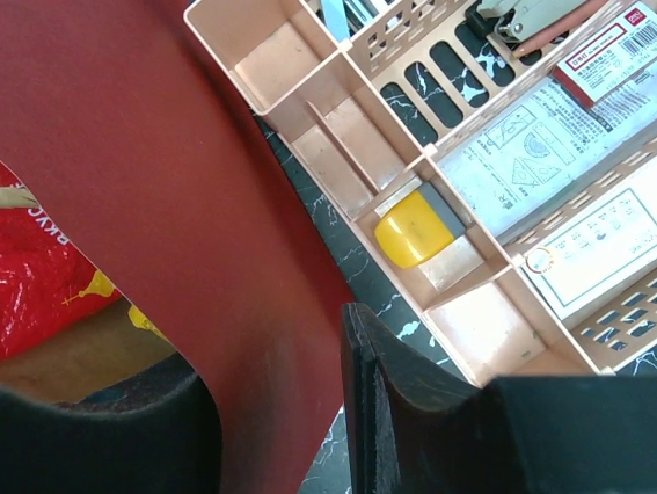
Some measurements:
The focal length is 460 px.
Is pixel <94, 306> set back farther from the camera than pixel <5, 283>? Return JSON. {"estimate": true}
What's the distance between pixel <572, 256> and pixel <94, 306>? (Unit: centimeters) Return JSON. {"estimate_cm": 29.3}
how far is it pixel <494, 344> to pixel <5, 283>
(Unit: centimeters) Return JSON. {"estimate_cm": 30.9}
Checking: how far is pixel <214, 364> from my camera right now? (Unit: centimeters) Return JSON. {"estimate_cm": 9.4}
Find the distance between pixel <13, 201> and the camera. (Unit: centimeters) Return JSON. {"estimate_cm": 22.3}
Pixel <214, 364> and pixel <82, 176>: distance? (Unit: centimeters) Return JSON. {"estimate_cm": 5.3}
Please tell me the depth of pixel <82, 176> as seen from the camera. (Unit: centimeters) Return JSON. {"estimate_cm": 10.3}
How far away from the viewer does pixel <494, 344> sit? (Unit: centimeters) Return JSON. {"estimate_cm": 33.9}
